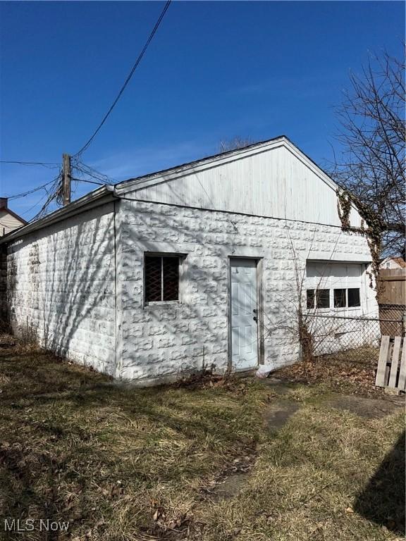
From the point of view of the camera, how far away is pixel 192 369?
6.94 meters

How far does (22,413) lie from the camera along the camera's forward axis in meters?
4.80

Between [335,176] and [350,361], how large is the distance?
26.0 ft

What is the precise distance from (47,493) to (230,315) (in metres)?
4.85

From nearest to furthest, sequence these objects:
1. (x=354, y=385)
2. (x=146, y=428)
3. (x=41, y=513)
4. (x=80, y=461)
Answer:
1. (x=41, y=513)
2. (x=80, y=461)
3. (x=146, y=428)
4. (x=354, y=385)

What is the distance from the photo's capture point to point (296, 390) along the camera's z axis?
653cm

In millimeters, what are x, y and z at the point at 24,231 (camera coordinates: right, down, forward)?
(-5050, -1106, 10891)

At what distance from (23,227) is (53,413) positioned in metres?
7.58

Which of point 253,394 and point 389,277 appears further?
point 389,277

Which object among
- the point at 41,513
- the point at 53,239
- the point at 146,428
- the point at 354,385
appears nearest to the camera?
the point at 41,513

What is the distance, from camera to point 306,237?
360 inches

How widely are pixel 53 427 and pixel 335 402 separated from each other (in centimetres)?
406

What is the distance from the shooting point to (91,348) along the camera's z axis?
23.6 feet

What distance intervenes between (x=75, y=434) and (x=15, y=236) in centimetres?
937

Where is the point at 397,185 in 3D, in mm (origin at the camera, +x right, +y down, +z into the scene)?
(6166, -2697, 12234)

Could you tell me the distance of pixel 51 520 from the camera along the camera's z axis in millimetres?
2883

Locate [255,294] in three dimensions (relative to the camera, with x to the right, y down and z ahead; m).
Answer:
(1.11, 0.51, 8.13)

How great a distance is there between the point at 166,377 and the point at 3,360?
4077 millimetres

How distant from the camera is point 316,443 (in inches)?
170

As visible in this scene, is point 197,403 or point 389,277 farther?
point 389,277

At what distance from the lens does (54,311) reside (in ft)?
29.9

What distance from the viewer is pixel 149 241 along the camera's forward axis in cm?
652

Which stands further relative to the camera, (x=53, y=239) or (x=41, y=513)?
(x=53, y=239)
